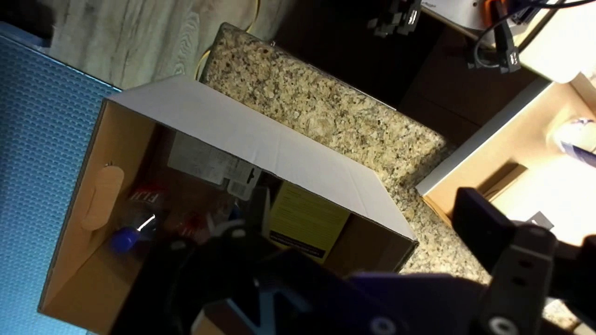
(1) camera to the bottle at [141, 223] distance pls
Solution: 530 millimeters.
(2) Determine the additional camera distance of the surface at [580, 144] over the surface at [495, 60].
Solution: 79 millimeters.
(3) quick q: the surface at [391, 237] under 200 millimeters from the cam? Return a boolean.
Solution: False
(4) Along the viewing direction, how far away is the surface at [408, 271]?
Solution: 728 millimeters.
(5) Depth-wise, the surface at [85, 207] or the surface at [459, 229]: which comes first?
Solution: The surface at [459, 229].
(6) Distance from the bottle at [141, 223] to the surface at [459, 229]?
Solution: 494 millimeters.
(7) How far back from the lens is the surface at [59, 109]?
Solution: 1423 millimeters.
